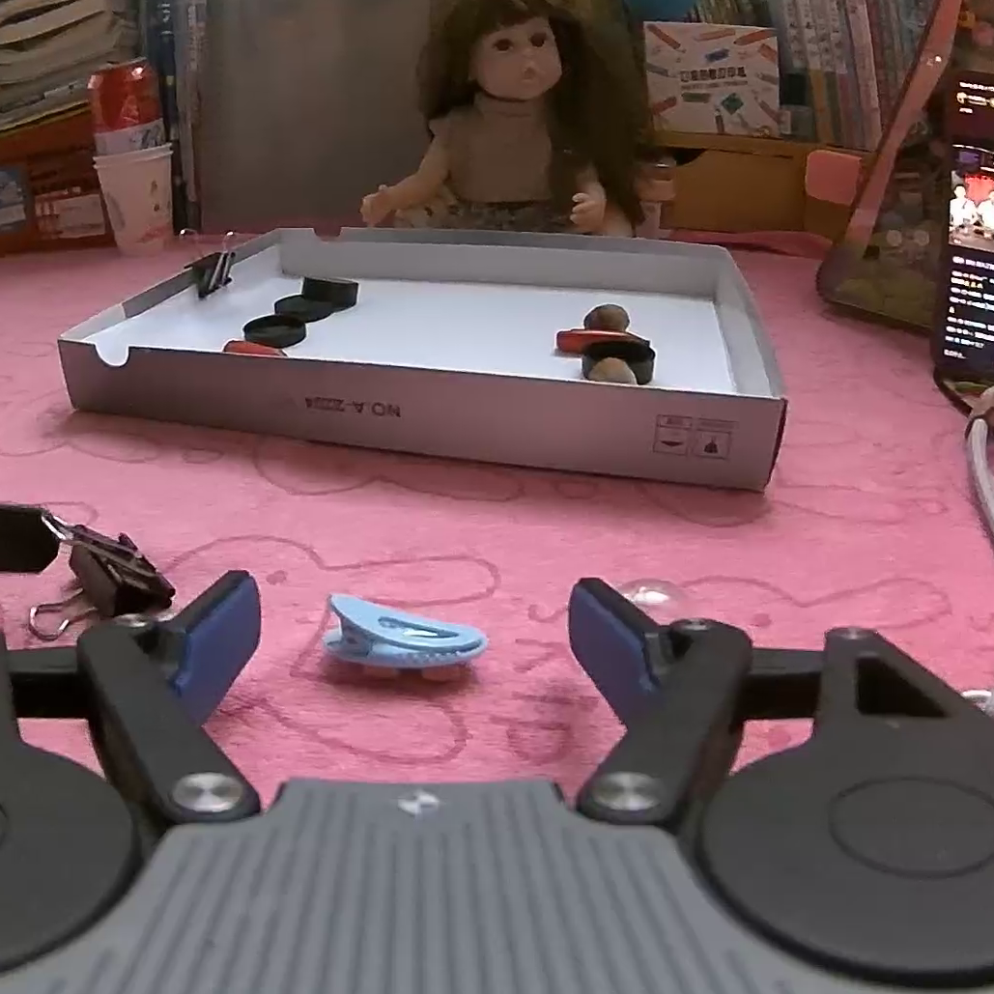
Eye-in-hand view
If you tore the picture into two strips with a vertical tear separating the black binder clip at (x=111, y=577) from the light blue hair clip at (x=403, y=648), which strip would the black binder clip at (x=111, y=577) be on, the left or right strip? left
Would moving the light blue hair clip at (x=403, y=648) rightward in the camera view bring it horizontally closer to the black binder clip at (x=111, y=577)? no
